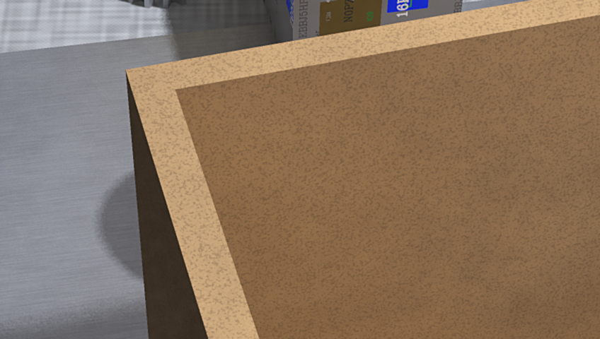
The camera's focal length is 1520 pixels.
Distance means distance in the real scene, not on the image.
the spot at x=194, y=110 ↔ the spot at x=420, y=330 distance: 5.8 inches.
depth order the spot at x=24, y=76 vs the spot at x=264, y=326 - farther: The spot at x=24, y=76.
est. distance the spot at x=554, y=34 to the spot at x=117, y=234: 9.1 inches.
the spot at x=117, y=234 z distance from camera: 24.1 inches.
